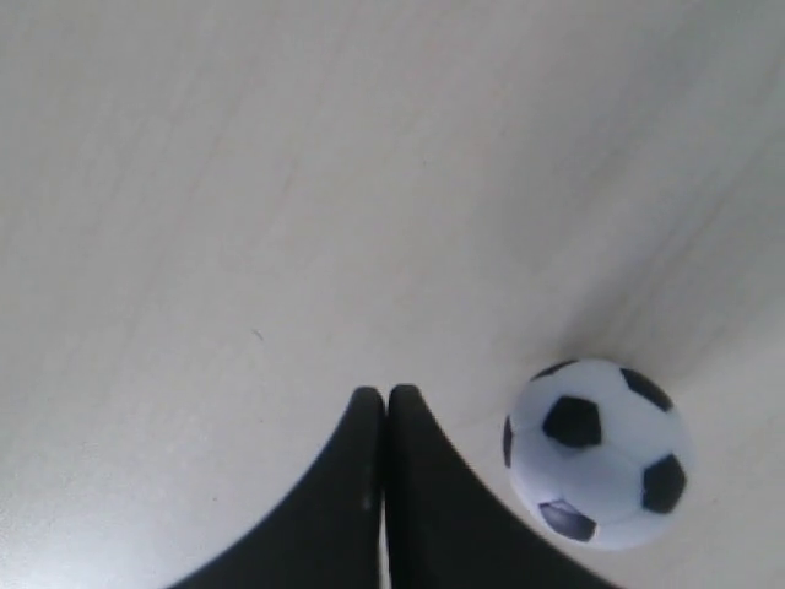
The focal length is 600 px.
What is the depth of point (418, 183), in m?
0.12
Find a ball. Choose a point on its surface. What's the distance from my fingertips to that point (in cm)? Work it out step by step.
Where the fingertips would meet: at (388, 431), depth ≈ 12.0 cm
Ball: at (597, 450), depth ≈ 10.5 cm
Forward = object depth - fingertip depth = 10.5 - 12.0 = -1.5 cm
Right of the fingertips ≈ 3.6 cm
Down from the fingertips ≈ -0.1 cm
Total distance = √(forward² + right² + down²) = √((-1.5)² + 3.6² + (-0.1)²) = 3.9 cm
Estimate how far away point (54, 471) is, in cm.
16.9
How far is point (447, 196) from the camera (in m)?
0.12
